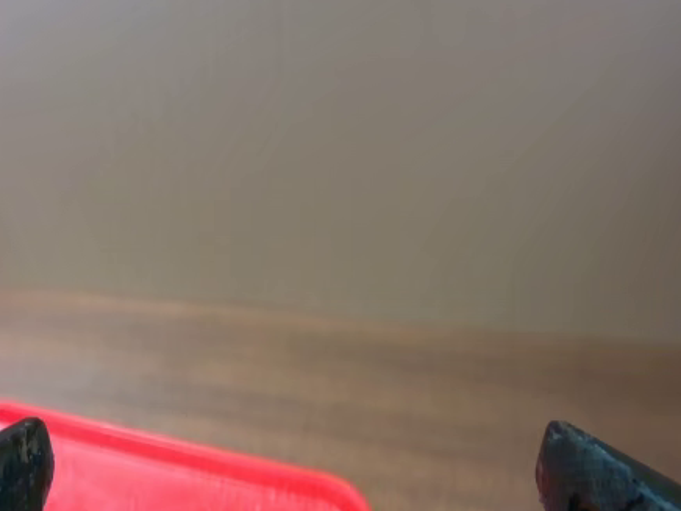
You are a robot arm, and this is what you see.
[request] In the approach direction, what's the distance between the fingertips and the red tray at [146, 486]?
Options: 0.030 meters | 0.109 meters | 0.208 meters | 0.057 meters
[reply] 0.208 meters
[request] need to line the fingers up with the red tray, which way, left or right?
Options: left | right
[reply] left
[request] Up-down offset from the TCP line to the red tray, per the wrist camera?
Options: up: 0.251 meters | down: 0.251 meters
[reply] down: 0.251 meters
